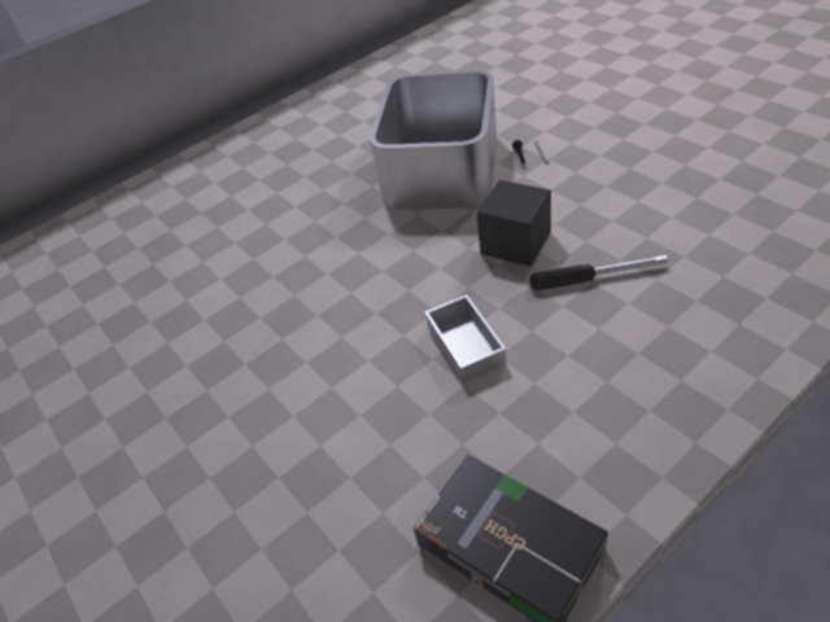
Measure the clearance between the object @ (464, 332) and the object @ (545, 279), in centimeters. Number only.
5.6

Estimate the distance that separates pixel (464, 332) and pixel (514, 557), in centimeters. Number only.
20.1

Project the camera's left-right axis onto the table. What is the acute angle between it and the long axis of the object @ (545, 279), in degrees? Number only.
6

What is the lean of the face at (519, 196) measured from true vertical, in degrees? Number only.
90

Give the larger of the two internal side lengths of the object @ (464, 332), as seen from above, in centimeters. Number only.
6.3

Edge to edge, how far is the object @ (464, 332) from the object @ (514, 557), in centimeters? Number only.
7.6

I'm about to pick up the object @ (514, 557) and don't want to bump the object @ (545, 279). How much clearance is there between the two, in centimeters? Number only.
17.7

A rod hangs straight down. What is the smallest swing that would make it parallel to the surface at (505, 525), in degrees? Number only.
90

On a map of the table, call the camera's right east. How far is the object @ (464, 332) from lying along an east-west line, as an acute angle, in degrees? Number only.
67

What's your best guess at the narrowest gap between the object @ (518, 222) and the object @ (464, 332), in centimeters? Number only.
6.8

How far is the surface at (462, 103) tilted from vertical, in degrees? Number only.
0

